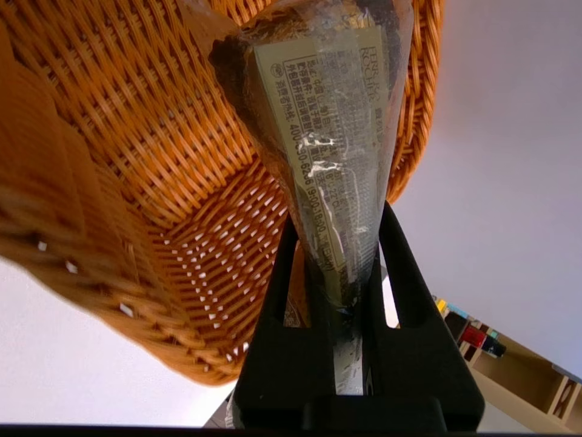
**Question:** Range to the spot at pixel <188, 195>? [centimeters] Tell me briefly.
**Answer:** Approximately 21.3 cm.

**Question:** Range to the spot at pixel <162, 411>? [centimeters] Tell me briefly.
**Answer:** Approximately 31.8 cm.

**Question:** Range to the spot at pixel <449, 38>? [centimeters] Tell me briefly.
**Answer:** Approximately 20.1 cm.

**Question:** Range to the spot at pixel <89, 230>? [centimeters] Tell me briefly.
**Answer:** Approximately 10.4 cm.

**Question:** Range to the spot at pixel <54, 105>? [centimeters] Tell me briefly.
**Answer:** Approximately 14.7 cm.

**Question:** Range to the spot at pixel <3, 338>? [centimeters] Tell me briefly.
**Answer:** Approximately 18.9 cm.

